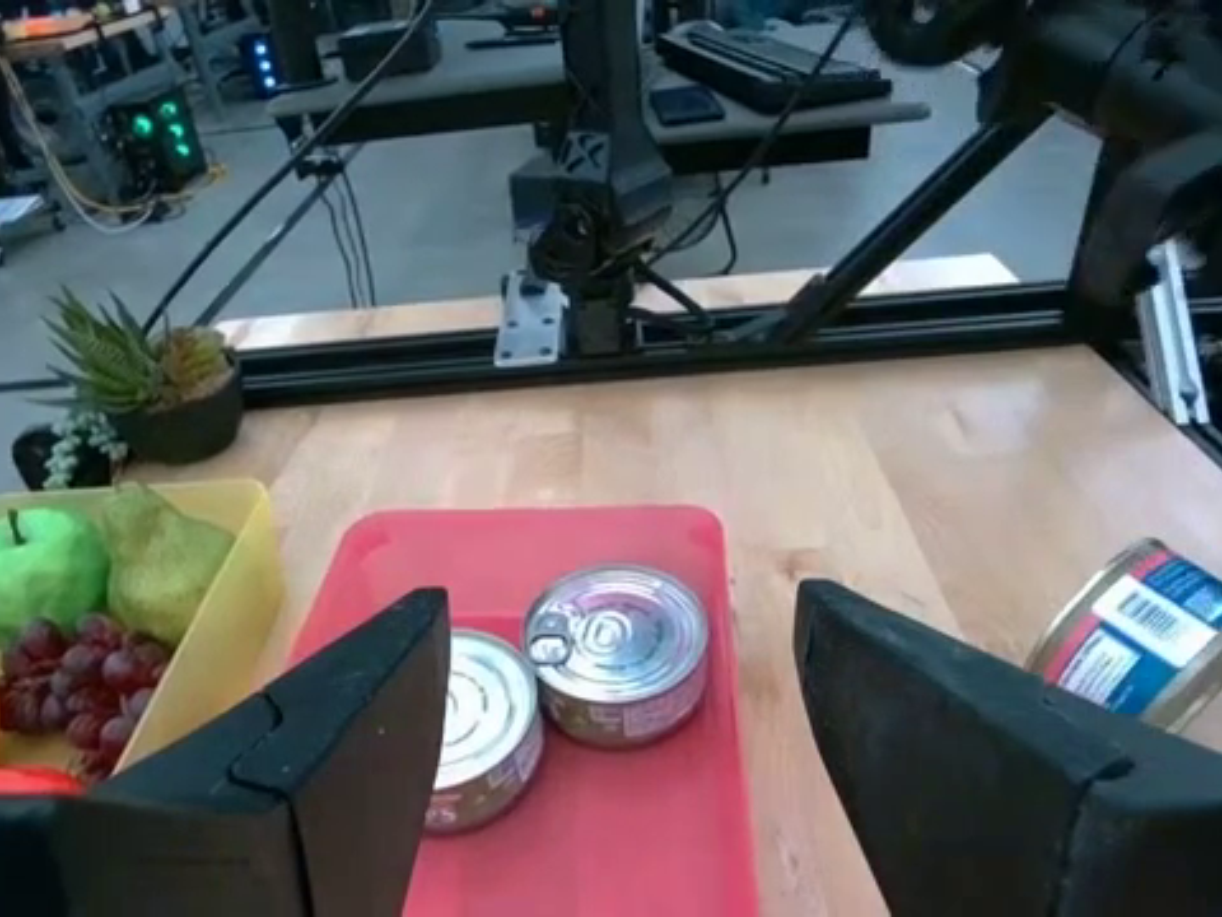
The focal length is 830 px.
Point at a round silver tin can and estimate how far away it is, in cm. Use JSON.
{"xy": [492, 709], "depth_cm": 35.0}
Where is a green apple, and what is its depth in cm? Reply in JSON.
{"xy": [34, 561], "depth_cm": 42.1}
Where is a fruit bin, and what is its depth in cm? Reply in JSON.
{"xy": [210, 678], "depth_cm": 38.1}
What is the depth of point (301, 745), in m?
0.064
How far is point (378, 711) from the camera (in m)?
0.075
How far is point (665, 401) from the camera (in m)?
0.603
